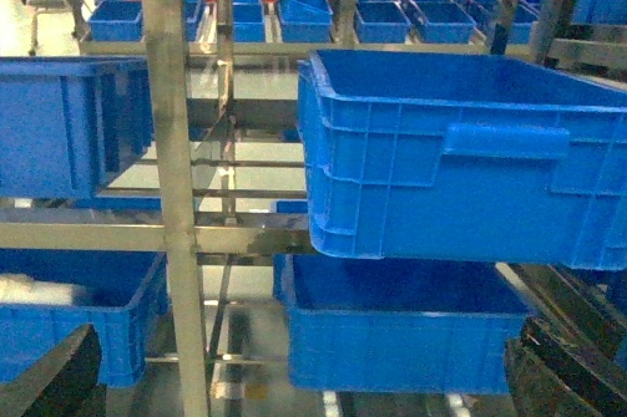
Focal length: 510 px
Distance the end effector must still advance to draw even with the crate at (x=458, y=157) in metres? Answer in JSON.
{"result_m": 0.340}
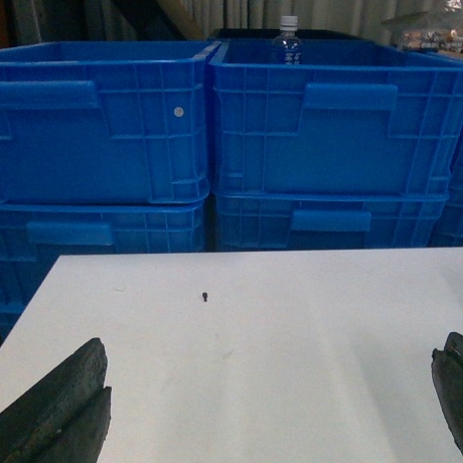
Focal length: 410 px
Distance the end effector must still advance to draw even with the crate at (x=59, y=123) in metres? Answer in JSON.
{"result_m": 0.374}
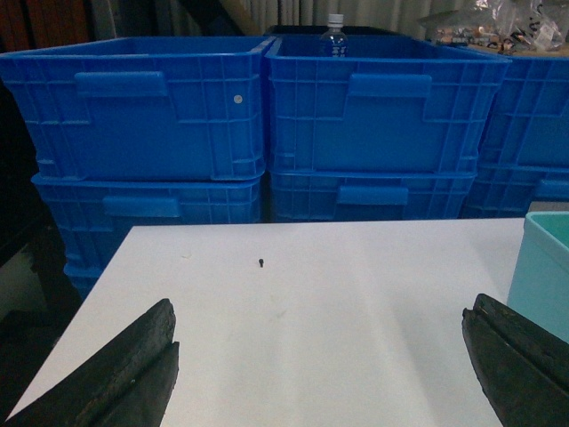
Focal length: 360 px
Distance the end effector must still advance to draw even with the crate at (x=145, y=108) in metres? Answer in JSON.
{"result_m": 0.373}
